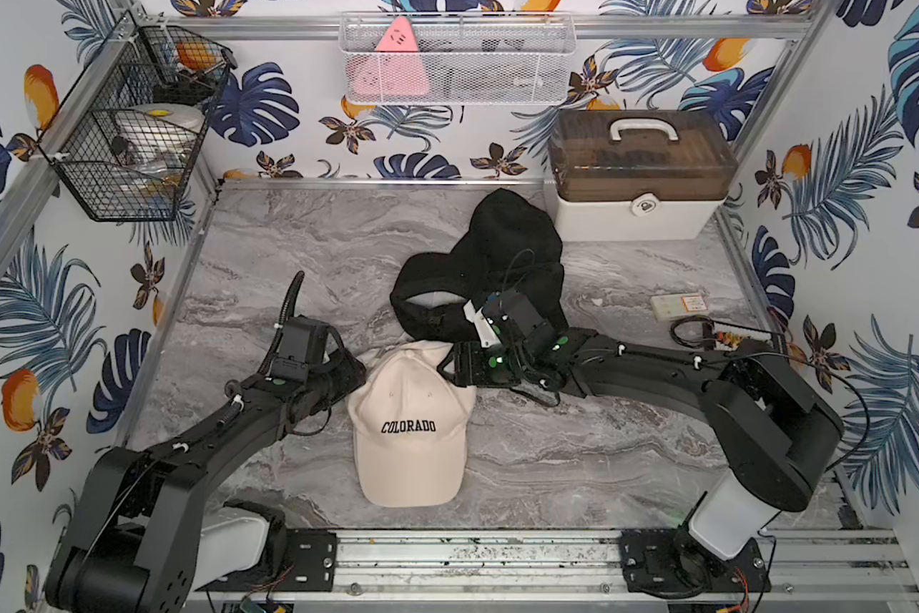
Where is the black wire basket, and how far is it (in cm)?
(126, 149), 85.8 cm
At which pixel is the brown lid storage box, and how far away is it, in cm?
(666, 174), 104.5 cm
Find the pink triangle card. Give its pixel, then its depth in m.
(396, 66), 0.891 m
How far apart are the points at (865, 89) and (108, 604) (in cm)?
111.4
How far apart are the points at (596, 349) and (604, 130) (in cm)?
52.6
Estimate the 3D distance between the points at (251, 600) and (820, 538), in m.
0.83
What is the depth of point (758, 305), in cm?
107.9
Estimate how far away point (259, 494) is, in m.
0.82
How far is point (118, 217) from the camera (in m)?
0.80
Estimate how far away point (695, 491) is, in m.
0.82
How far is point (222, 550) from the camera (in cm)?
56.5
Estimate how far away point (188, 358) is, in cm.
98.0
